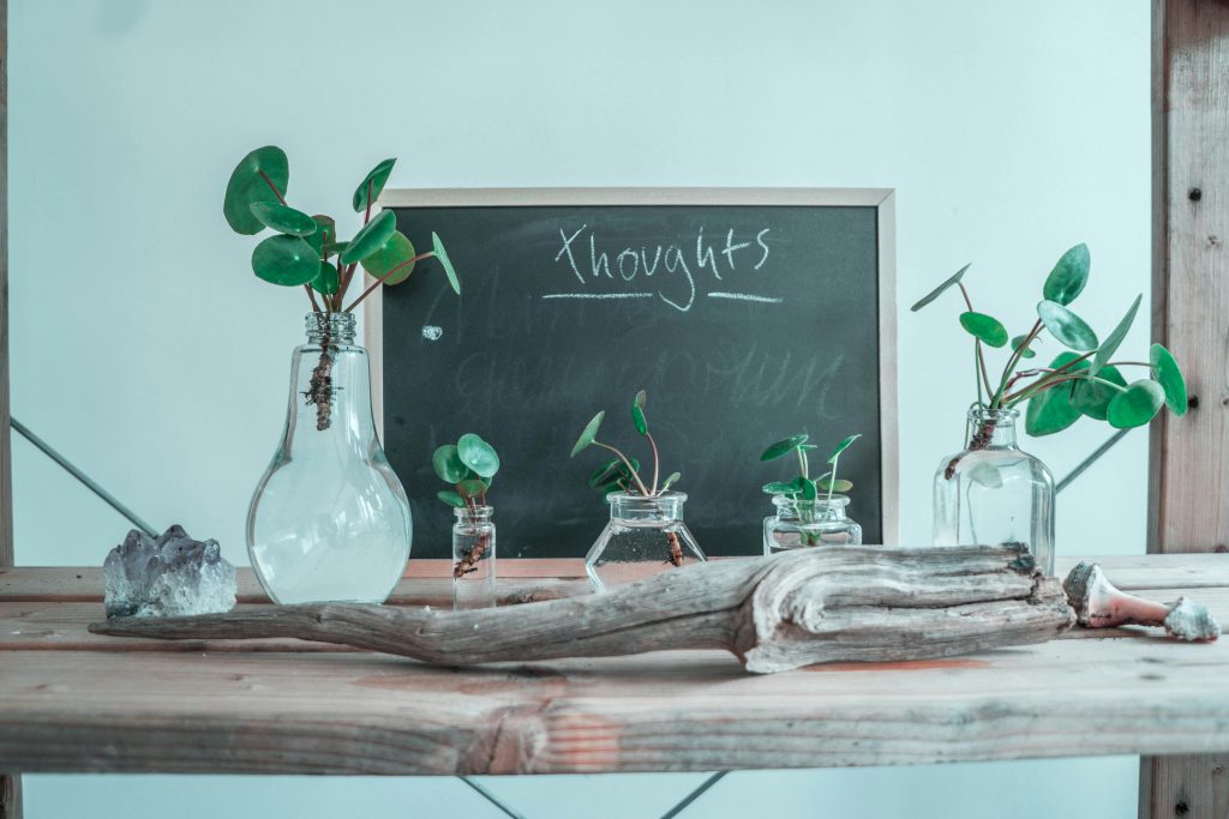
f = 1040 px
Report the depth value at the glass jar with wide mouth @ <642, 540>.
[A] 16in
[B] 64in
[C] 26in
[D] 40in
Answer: [C]
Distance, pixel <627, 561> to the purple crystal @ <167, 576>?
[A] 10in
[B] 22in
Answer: [A]
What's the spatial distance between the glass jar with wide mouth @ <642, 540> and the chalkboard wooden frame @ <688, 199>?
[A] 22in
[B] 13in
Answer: [B]
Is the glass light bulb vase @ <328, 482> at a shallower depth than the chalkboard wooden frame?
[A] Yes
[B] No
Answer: [A]
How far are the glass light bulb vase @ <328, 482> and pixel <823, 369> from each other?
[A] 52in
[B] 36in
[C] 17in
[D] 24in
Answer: [C]
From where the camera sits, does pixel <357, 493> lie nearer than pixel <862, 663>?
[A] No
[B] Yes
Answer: [A]
